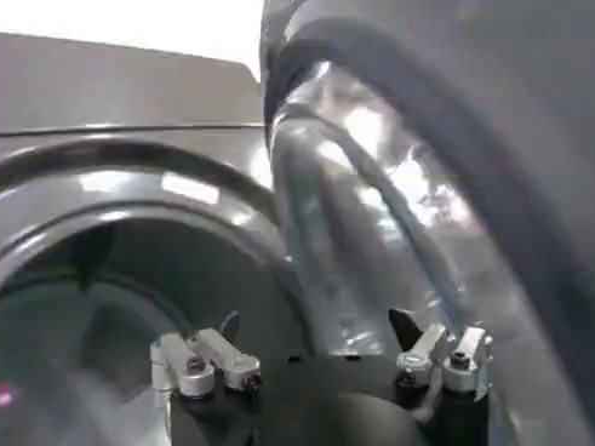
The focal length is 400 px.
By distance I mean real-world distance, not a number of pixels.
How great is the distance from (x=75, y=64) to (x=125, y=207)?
0.193 meters

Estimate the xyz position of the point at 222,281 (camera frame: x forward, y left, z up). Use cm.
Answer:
(52.2, 9.8, -7.7)

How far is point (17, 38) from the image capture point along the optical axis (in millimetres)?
447

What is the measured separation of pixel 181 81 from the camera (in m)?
0.569

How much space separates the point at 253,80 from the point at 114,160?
0.308 metres

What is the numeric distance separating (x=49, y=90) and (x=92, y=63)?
7.4cm

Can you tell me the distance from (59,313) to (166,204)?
158 millimetres

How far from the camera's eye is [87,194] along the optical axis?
41.6 cm

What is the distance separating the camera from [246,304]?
545 mm

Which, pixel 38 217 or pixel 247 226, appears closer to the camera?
pixel 38 217

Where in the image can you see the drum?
[57, 327]

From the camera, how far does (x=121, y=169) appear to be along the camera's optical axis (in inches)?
18.16

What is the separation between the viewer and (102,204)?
16.65 inches

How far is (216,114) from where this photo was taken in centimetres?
58.1

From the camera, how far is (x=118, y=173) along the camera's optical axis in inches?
17.71

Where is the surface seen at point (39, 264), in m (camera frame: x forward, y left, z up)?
(0.381, 0.248, -0.040)
